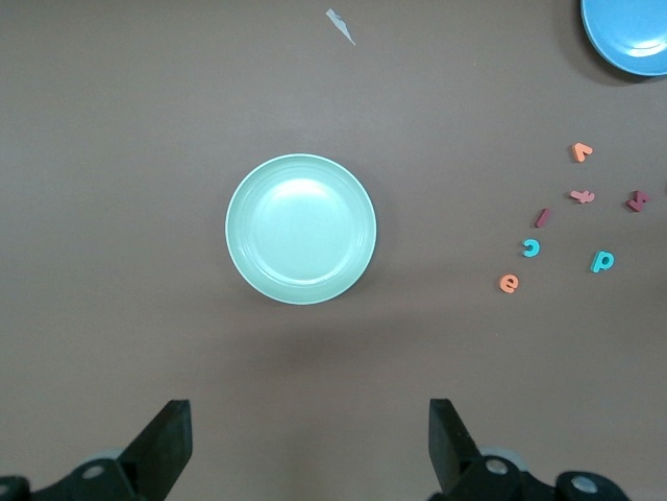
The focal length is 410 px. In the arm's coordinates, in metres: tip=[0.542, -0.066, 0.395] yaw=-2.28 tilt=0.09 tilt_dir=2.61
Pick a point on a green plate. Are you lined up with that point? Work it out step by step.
Green plate: pixel (299, 230)
Going straight down, the gripper lands at: (324, 249)
Gap right in the picture ≈ -0.033 m
Gap up in the picture ≈ 0.027 m
Picture right, in the arm's axes = (cos(yaw), sin(yaw)) = (cos(-2.28), sin(-2.28)) = (-0.651, -0.759)
Picture up, in the arm's axes = (-sin(yaw), cos(yaw)) = (0.759, -0.651)
Move = gap right × picture right + gap up × picture up = -0.033 × (-0.651, -0.759) + 0.027 × (0.759, -0.651) = (0.042, 0.007) m
Target = tip + move = (0.542, -0.066) + (0.042, 0.007) = (0.584, -0.059) m
Length of the move = √(0.042² + 0.007²) = 0.043 m
Lined up (within 0.02 m)? 0.043 ≥ 0.02, so no
